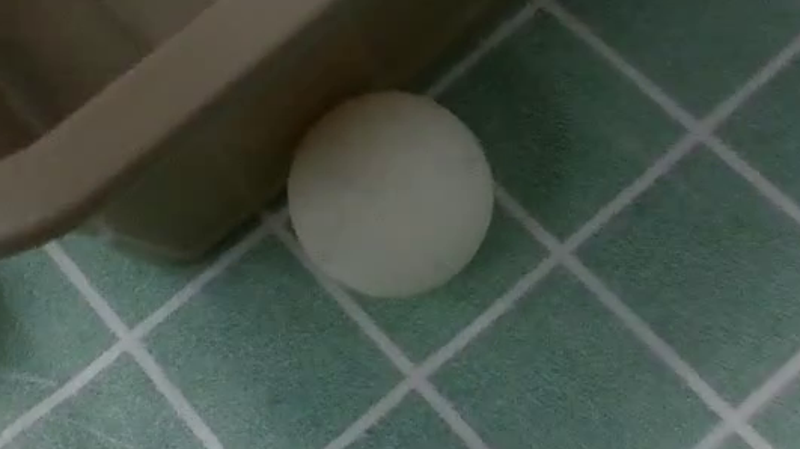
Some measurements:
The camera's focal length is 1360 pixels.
<question>Estimate the distance from the camera to the ball at (389,189). Answer in cm. Just the number.</question>
<answer>25.5</answer>
<question>is the ball at (389,189) thinner than 8 centimeters across</question>
<answer>yes</answer>
